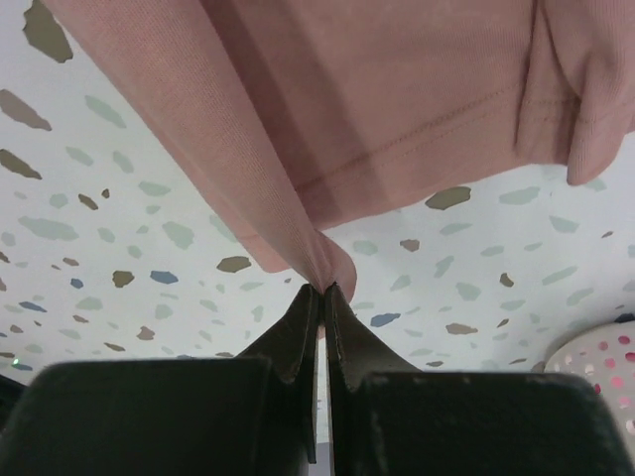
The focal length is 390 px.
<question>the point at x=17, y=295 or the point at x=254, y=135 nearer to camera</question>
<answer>point at x=254, y=135</answer>
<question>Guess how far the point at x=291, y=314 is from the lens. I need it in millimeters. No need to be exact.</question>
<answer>108</answer>
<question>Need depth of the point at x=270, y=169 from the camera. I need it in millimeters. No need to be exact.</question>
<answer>113</answer>
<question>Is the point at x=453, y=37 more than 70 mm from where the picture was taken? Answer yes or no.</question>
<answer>Yes</answer>
